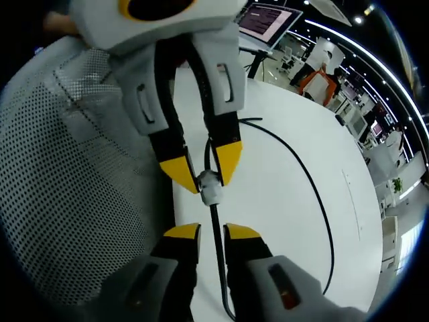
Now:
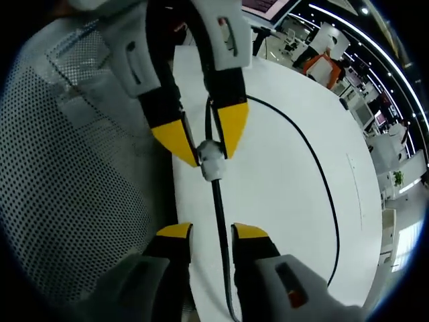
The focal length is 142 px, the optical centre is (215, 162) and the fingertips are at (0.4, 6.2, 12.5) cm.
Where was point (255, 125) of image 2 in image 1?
[250, 148]
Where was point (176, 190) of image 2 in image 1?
[175, 202]
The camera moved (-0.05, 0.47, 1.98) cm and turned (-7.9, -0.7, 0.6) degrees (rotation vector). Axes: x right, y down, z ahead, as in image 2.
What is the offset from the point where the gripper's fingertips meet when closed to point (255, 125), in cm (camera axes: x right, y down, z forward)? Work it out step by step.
In image 1: (250, 148)
Lens distortion: small
Without the rotation = (250, 148) rotated by (7.9, 0.7, -0.6) degrees = (252, 127)
Disparity in x = 252 − 255 = -3 px, too small to triangulate
Estimated depth ≈ 26.1 cm
Right of the camera ≈ 7.7 cm
Down from the camera ≈ -7.2 cm
From the fingertips = (right, down, depth) − fingertips = (7.7, -7.2, 26.1) − (0.4, 6.2, 12.5) = (7.3, -13.4, 13.6) cm
If I closed now, would that point be between the fingertips? no
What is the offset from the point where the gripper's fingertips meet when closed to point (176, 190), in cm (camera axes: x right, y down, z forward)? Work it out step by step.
In image 1: (175, 202)
Lens distortion: small
Without the rotation = (175, 202) rotated by (7.9, 0.7, -0.6) degrees = (178, 182)
Disparity in y = 182 − 190 = -8 px, too small to triangulate
Estimated depth ≈ 18.1 cm
Right of the camera ≈ -5.1 cm
Down from the camera ≈ 3.7 cm
From the fingertips = (right, down, depth) − fingertips = (-5.1, 3.7, 18.1) − (0.4, 6.2, 12.5) = (-5.5, -2.5, 5.6) cm
If I closed now, would that point be between the fingertips? no
